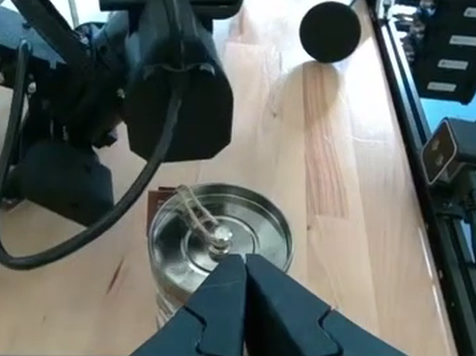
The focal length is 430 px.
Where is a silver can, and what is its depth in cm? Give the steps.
Location: (191, 242)
Opposite edges: (151, 266), (278, 209)
Size in the image = sqrt((278 - 151)^2 + (266 - 209)^2) = 139 px
Actual size: about 7.7 cm
Depth = focal length * actual size / size in the image = 430 * 7.7 / 139 = 23.8 cm
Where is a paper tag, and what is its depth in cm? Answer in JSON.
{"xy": [464, 40], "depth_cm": 68.7}
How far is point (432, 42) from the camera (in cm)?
70.0
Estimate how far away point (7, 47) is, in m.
0.26
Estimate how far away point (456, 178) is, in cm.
34.1
